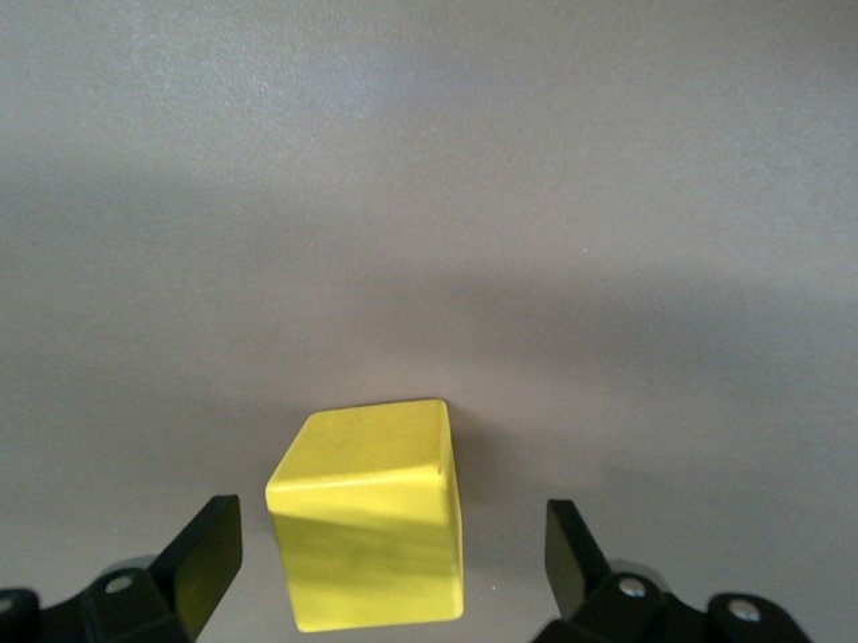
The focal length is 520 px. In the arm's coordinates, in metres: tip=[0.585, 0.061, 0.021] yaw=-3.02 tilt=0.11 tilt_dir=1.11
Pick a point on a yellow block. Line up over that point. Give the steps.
Yellow block: pixel (362, 494)
Going straight down, the gripper lands at: (398, 512)
Offset right in the picture ≈ -0.007 m
Offset up in the picture ≈ 0.019 m
Picture right, in the arm's axes = (cos(yaw), sin(yaw)) = (cos(-3.02), sin(-3.02)) = (-0.993, -0.121)
Picture up, in the arm's axes = (-sin(yaw), cos(yaw)) = (0.121, -0.993)
Move = offset right * picture right + offset up * picture up = -0.007 * (-0.993, -0.121) + 0.019 * (0.121, -0.993) = (0.009, -0.018) m
Goal = tip + move = (0.585, 0.061) + (0.009, -0.018) = (0.594, 0.043) m
Distance to move = sqrt(0.009^2 + (-0.018)^2) = 0.02012 m
Lined up already (within 0.02 m)? 0.02012 >= 0.02, so no
